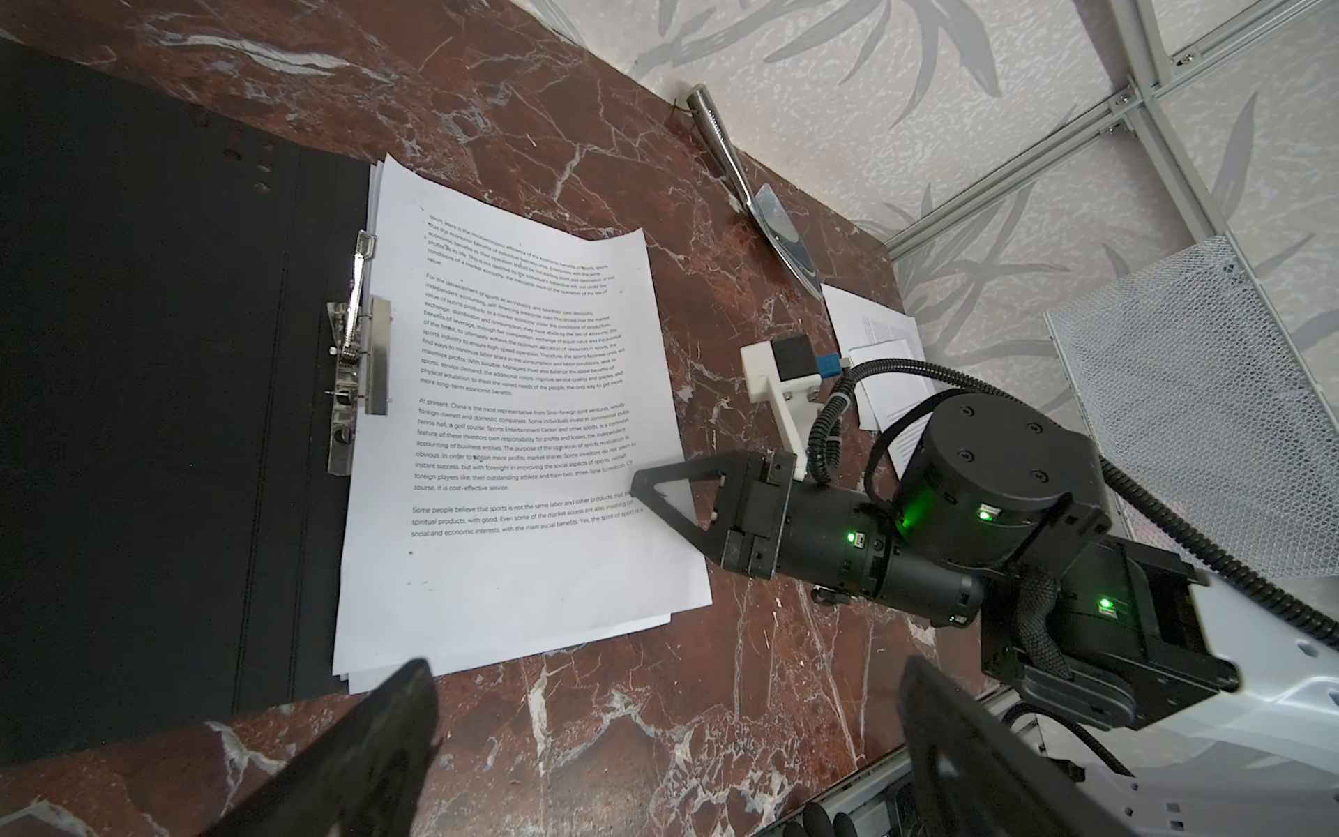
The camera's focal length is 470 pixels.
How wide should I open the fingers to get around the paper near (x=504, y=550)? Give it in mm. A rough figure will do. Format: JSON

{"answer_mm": 239}

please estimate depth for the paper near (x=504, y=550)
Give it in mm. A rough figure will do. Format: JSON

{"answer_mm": 303}

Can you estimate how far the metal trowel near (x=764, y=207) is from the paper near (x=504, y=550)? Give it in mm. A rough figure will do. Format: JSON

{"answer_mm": 516}

